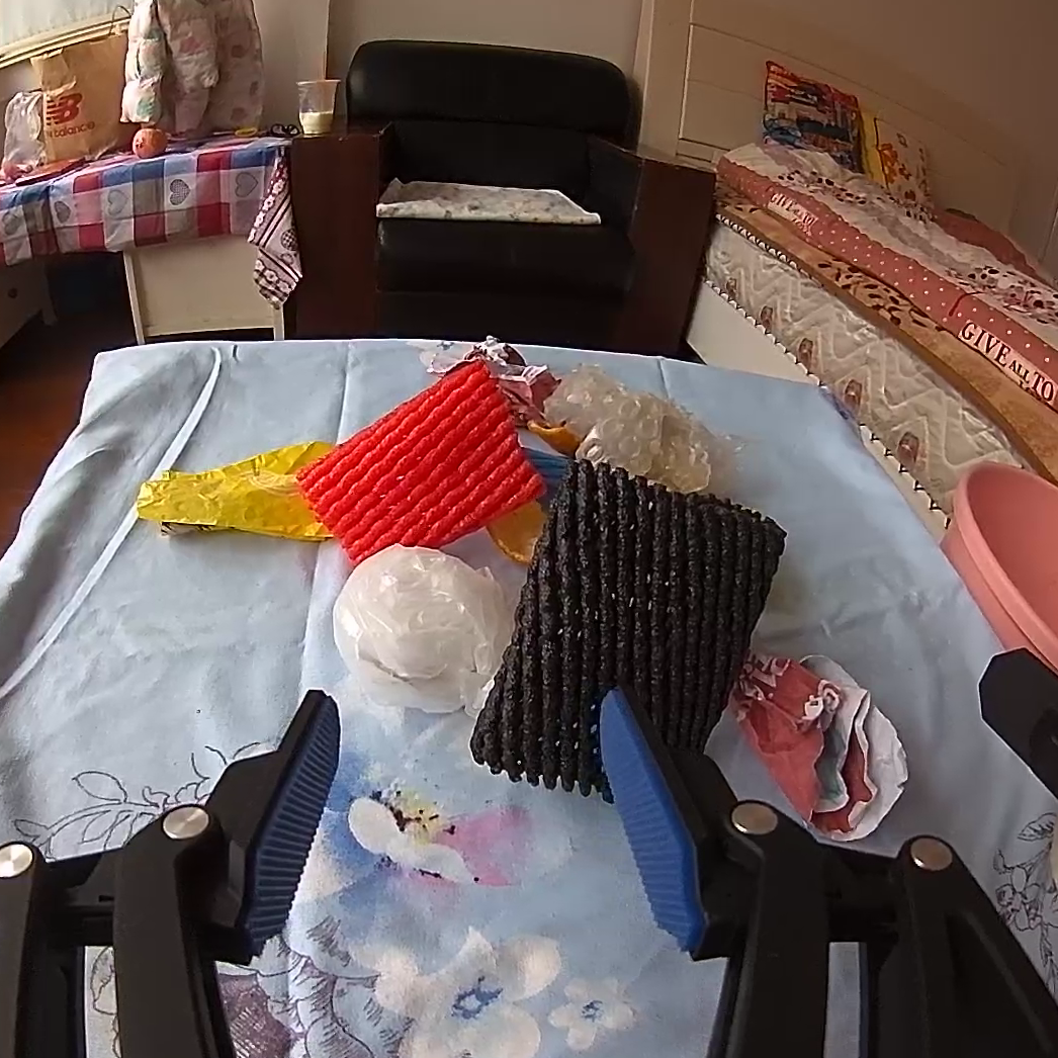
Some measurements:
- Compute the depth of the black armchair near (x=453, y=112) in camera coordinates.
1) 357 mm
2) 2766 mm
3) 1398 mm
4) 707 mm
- 3
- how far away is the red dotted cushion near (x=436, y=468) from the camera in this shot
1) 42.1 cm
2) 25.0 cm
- 2
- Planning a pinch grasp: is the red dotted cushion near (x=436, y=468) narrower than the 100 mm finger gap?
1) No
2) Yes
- 2
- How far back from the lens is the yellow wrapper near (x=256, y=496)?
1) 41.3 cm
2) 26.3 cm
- 2
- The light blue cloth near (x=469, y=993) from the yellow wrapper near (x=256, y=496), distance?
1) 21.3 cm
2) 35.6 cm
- 1
